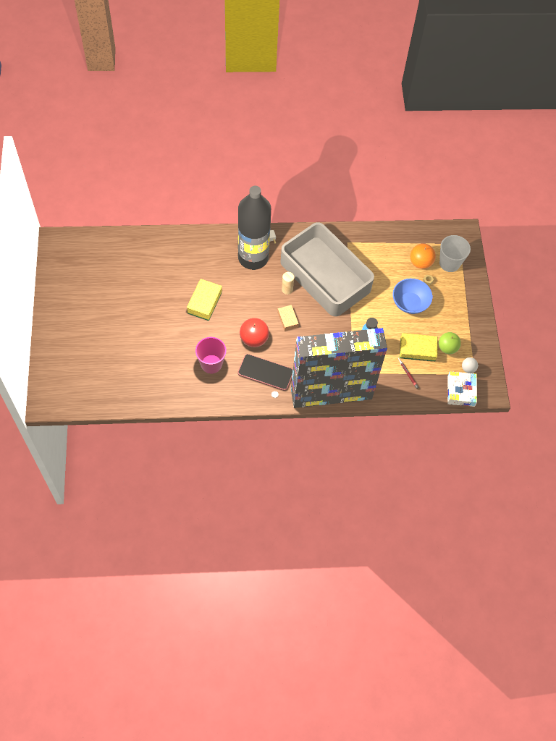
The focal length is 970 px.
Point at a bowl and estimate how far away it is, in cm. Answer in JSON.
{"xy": [412, 296], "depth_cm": 272.5}
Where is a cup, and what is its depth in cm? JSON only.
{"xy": [211, 354], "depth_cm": 261.6}
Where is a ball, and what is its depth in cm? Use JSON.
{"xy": [470, 365], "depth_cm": 259.3}
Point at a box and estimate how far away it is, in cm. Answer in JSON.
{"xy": [287, 318], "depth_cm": 265.8}
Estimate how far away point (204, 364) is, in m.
2.533
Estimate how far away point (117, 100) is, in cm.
382.1
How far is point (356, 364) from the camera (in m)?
2.376
